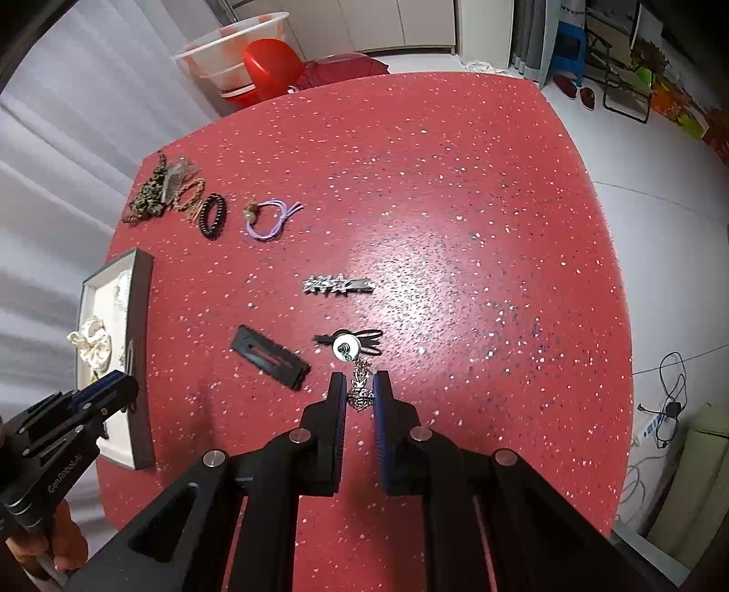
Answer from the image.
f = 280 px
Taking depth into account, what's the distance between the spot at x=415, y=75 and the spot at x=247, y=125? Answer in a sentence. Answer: My estimate is 26.6 cm.
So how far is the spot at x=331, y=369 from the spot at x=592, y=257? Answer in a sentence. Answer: I'd say 27.0 cm.
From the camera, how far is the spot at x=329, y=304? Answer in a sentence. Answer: It's about 24.1 cm away.
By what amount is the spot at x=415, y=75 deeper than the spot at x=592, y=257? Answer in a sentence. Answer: The spot at x=415, y=75 is 9.9 cm farther back.
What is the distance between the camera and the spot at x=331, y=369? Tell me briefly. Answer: Roughly 22.8 cm from the viewpoint.
